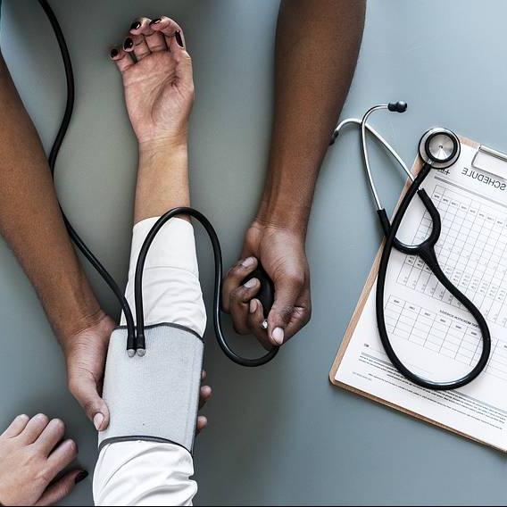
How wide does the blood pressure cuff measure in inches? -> Around 4.9 in across.
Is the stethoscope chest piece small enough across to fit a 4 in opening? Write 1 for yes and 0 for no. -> 1
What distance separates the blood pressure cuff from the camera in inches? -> 38.9 in, roughly.
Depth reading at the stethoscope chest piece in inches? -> The stethoscope chest piece sits about 44.9 in away.
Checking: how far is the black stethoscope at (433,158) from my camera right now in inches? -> I'd estimate 44.3 in.
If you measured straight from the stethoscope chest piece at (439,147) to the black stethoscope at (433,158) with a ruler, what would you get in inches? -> They're about 1.0 in apart.
